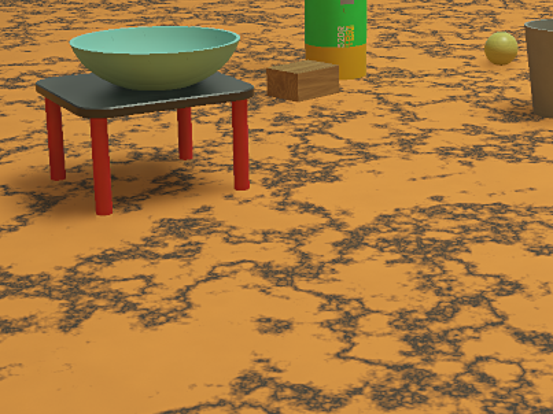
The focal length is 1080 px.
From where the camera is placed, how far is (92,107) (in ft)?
2.605

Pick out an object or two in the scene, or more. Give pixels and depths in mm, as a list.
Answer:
- ball (501,48): 1343 mm
- block (302,80): 1179 mm

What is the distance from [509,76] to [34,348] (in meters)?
0.847

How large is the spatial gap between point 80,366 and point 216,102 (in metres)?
0.306

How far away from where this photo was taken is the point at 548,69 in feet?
3.518

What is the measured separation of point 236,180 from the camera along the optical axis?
2.872ft

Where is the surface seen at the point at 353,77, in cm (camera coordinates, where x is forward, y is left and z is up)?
(129.7, -9.3, 15.7)

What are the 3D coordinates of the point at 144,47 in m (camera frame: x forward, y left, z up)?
(0.921, 0.112, 0.137)

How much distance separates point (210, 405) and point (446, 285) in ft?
0.663

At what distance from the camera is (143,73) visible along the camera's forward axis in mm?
814

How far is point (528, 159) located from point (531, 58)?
181 millimetres

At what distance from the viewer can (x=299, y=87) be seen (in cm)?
117.8

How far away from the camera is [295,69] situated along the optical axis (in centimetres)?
119.6

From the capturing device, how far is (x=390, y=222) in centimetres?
79.5

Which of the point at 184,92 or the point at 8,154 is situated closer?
the point at 184,92

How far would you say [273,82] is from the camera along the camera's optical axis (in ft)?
3.948
